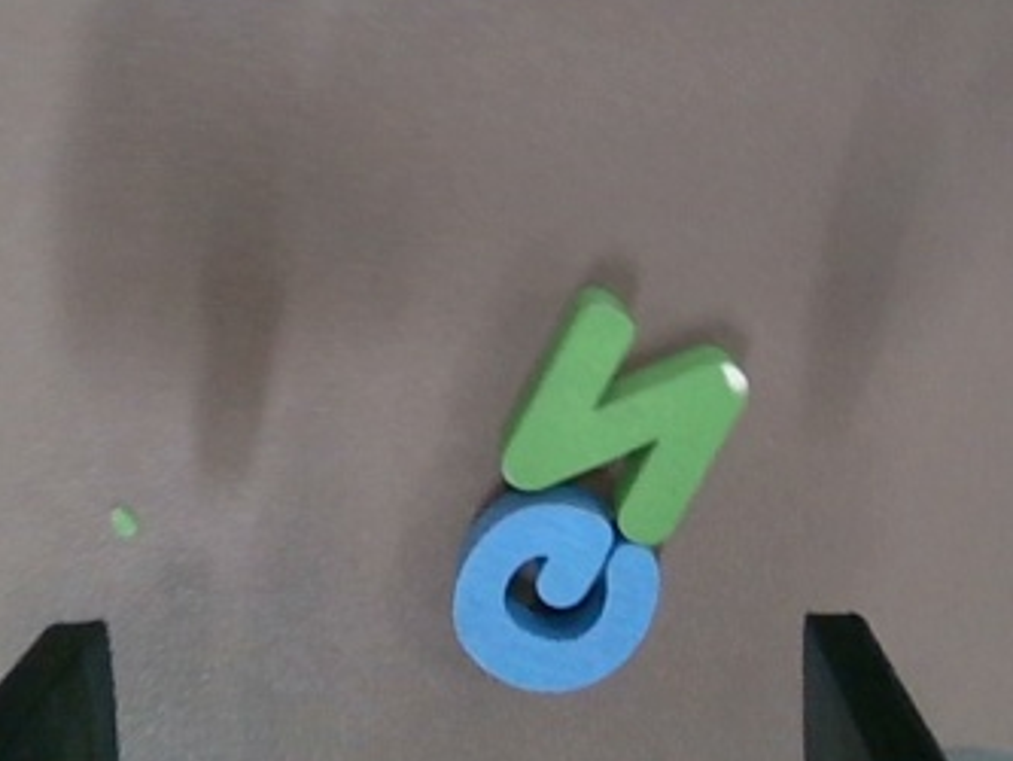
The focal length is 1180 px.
### camera to the blue curled letter at (600, 582) distance pls
(Unit: cm) Reply in plain English.
Roughly 18.4 centimeters.

### Determine the physical width of the blue curled letter at (600, 582). (Unit: cm) Reply in plain English.
About 3.3 centimeters.

